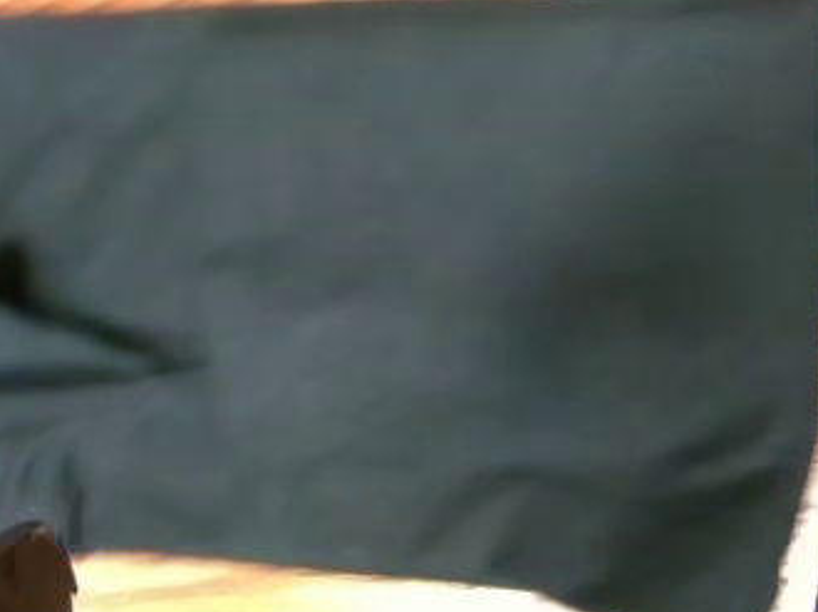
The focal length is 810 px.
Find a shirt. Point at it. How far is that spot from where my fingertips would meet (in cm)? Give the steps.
Where the fingertips would meet: pixel (442, 569), depth ≈ 9.5 cm
Shirt: pixel (353, 256), depth ≈ 27.4 cm
Forward = object depth - fingertip depth = 27.4 - 9.5 = 17.9 cm
Right of the fingertips ≈ -3.1 cm
Down from the fingertips ≈ -4.1 cm
Straight-line distance = sqrt(forward^2 + right^2 + down^2) = sqrt(17.9^2 + (-3.1)^2 + (-4.1)^2) = 18.6 cm
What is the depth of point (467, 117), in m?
0.25
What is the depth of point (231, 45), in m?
0.27
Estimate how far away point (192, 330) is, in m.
0.30
